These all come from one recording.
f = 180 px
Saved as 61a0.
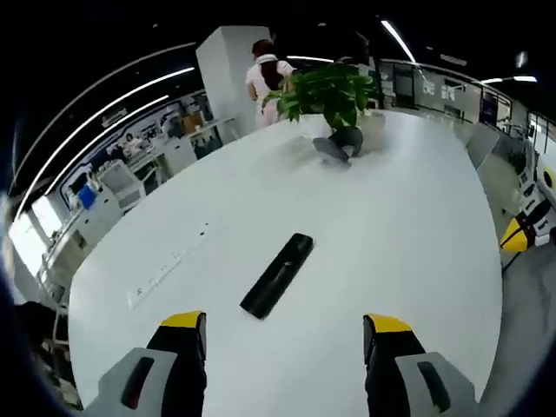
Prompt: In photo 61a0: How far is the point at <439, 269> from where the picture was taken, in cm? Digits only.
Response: 20.5

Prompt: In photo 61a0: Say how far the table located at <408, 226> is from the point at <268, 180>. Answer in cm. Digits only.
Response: 36.3

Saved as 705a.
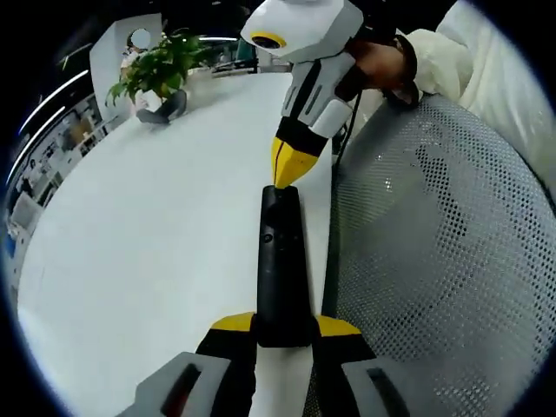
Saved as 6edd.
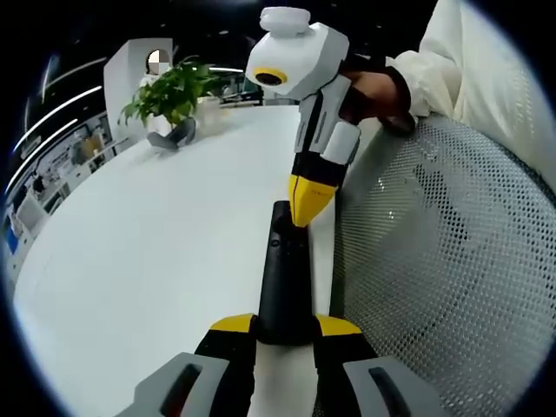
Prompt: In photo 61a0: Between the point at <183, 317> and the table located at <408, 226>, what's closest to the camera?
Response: point at <183, 317>

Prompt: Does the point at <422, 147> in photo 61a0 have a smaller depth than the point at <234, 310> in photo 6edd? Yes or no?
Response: No.

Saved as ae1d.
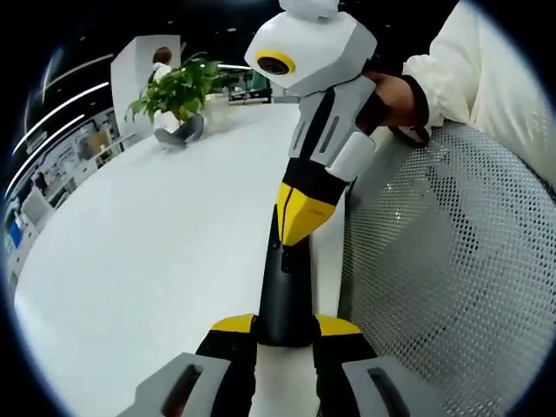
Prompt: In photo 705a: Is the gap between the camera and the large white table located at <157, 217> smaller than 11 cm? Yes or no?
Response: No.

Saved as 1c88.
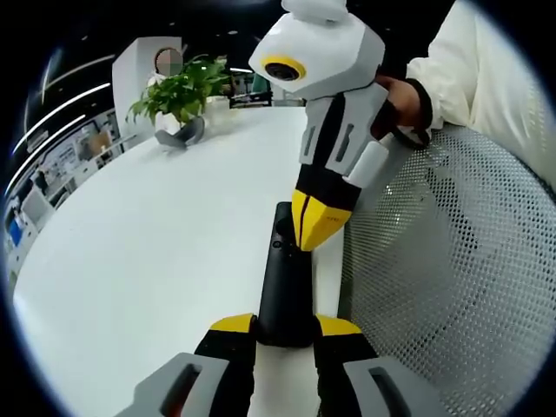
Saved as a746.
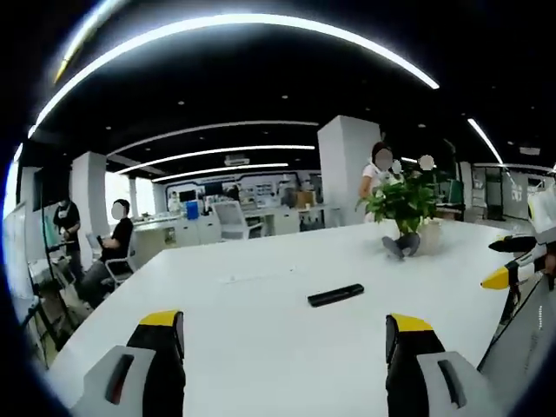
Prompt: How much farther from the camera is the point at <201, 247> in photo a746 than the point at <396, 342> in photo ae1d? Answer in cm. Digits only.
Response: 90.9

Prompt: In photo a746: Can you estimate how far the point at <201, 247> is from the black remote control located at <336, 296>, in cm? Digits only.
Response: 86.5

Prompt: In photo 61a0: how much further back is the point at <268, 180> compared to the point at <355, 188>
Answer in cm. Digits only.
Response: 10.1

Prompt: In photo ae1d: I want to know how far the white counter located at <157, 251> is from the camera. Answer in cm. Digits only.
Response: 17.1

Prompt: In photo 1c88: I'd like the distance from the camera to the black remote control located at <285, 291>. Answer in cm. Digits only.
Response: 13.0

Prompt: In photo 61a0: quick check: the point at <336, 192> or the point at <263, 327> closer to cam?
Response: point at <263, 327>

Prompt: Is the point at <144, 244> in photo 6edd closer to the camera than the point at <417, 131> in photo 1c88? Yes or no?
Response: No.

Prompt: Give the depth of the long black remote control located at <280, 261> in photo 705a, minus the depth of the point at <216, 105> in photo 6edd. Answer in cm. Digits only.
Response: -36.6

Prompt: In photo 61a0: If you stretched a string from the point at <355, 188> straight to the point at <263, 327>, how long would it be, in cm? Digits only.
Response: 33.4

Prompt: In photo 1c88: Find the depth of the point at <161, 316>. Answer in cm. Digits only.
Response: 11.6

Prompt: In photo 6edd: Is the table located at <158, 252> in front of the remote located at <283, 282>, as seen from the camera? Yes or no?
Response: No.

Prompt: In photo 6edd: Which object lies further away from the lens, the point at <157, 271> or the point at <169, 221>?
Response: point at <169, 221>

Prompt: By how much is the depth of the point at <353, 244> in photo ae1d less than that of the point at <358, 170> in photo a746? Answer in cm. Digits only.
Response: 270.1

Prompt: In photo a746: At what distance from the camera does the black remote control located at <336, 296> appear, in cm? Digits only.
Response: 42.0

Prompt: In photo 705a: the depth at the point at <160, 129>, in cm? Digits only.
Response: 38.1

